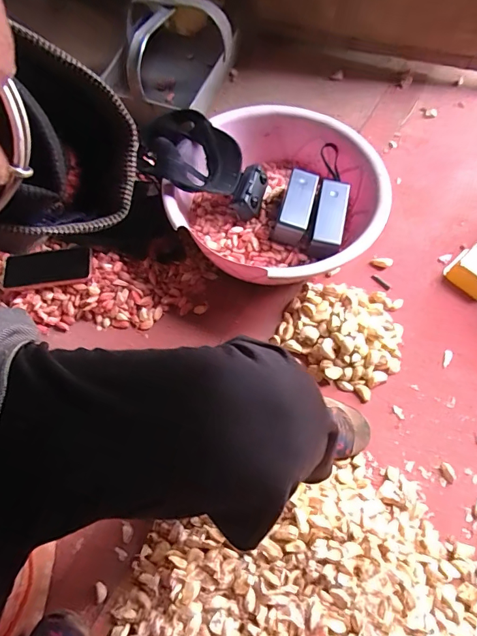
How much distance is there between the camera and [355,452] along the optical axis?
63.2 centimetres

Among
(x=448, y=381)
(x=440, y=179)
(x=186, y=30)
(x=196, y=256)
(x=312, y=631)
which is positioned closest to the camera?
(x=312, y=631)

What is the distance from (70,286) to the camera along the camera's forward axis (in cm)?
74.0

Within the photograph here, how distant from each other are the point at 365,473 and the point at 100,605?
1.342 feet

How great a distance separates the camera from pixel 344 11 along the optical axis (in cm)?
102.7

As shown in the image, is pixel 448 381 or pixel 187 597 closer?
pixel 187 597

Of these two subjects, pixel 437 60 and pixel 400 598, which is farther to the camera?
pixel 437 60

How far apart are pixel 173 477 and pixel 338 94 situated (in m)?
1.034

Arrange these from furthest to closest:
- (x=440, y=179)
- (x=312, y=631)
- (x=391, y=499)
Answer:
1. (x=440, y=179)
2. (x=391, y=499)
3. (x=312, y=631)

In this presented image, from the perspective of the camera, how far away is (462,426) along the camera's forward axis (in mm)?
677

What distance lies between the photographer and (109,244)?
77.6cm

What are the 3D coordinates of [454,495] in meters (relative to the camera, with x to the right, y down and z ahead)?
(0.312, 0.257, 0.628)

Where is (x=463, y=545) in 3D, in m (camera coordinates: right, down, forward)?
(0.308, 0.313, 0.597)

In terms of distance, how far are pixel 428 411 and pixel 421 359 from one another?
0.091 metres

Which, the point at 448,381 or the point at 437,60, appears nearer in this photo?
the point at 448,381

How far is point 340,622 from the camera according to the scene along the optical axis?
0.519m

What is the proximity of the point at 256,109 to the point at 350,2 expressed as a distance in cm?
43.6

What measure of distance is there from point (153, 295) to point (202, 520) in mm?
381

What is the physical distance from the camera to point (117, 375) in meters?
0.252

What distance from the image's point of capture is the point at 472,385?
2.316 ft

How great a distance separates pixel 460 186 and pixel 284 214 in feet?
1.483

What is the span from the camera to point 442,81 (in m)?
1.071

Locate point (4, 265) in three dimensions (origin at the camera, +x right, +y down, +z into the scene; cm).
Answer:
(-44.9, -10.1, 78.3)
